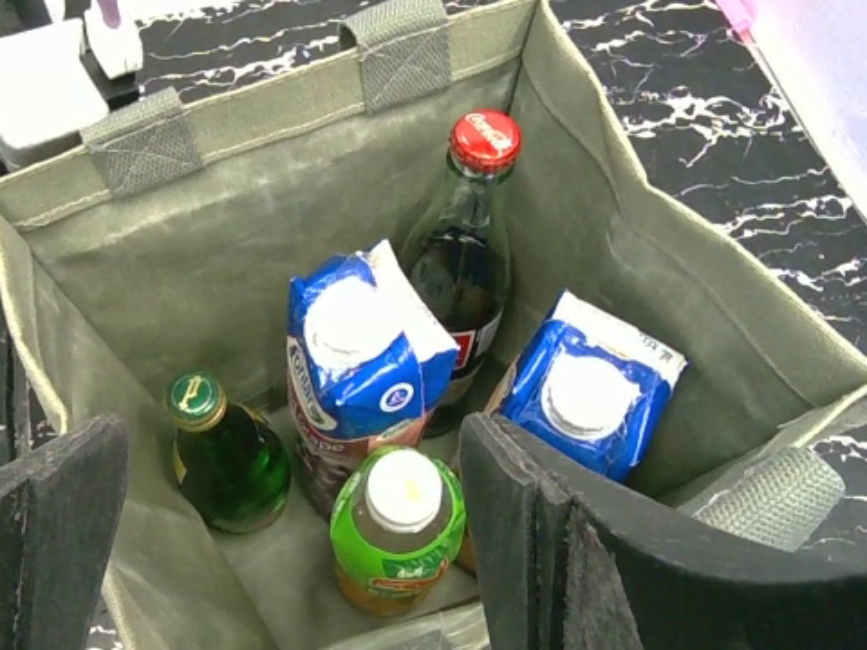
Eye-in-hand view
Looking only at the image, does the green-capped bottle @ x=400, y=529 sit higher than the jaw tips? Nope
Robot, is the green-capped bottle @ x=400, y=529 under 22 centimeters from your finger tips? Yep
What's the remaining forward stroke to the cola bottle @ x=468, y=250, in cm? 16.1 centimeters
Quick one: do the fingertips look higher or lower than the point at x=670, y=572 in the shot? Higher
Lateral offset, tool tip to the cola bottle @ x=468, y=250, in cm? 7.4 centimeters to the right
